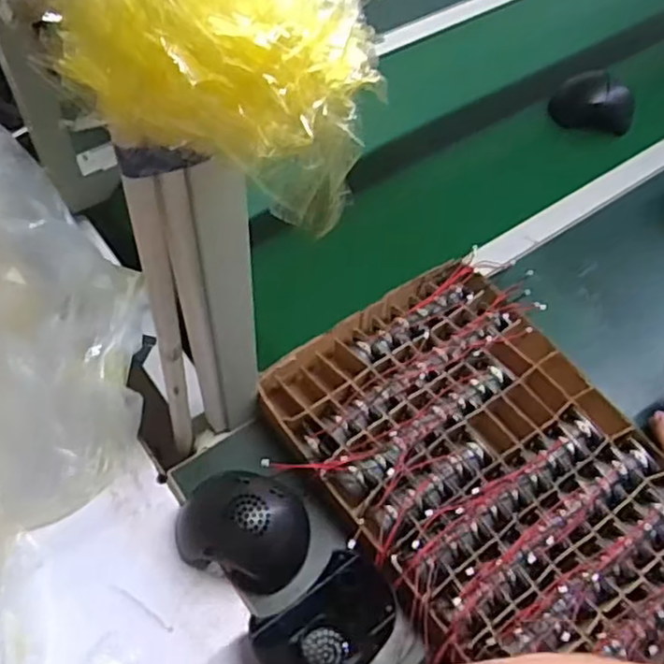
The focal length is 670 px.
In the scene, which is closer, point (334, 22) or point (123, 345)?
point (334, 22)

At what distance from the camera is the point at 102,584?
2.186ft

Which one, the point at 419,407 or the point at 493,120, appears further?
the point at 493,120

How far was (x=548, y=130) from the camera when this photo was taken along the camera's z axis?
1.116 m

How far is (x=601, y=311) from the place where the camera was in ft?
2.865

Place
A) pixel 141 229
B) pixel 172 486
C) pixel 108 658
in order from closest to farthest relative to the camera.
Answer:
pixel 141 229 < pixel 108 658 < pixel 172 486

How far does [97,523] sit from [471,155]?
85.7 cm

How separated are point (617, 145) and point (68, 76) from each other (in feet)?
3.198

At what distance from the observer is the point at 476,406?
29.17 inches

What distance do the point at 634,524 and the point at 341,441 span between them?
30.7cm

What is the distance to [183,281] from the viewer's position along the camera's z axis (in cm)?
52.0

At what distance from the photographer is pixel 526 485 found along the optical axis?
2.287ft

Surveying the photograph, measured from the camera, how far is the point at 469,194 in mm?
1191

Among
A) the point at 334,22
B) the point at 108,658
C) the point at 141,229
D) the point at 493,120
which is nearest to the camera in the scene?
the point at 334,22

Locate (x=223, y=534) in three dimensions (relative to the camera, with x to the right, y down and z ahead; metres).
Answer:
(-0.102, 0.189, 0.631)

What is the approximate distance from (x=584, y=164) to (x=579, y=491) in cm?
59.4

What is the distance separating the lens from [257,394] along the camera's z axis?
0.725m

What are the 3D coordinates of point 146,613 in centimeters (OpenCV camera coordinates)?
(-17.8, 27.0, 64.6)

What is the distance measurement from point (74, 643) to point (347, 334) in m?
0.420

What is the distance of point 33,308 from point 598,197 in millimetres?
791

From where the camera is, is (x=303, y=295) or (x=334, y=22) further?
(x=303, y=295)

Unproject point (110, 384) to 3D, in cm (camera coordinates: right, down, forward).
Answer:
(-23.0, 5.5, 70.0)

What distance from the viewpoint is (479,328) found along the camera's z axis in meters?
0.792
